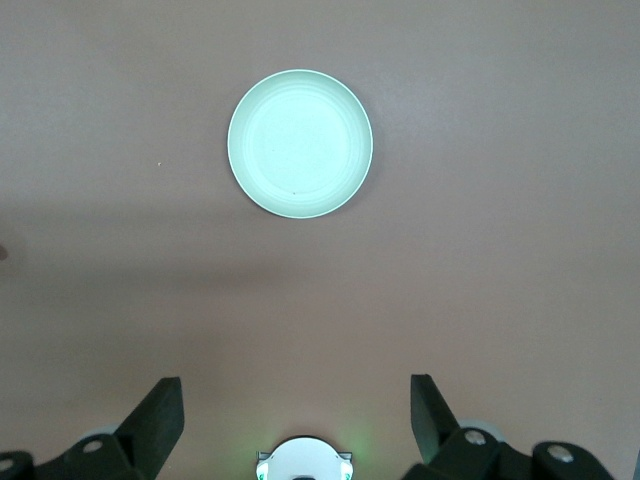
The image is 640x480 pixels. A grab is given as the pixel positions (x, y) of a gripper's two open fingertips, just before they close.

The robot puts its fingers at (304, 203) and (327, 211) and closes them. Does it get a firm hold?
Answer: No

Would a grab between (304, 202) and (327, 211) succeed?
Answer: No

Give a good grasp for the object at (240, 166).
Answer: [[281, 220], [288, 193]]

